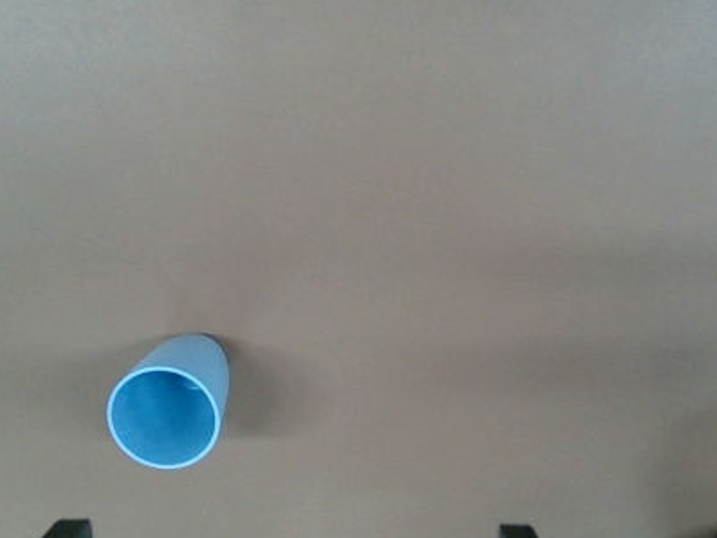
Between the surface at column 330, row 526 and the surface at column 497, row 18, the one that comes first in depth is the surface at column 497, row 18.
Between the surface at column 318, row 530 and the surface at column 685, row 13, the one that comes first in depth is the surface at column 685, row 13.
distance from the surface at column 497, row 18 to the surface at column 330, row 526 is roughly 44.8 cm
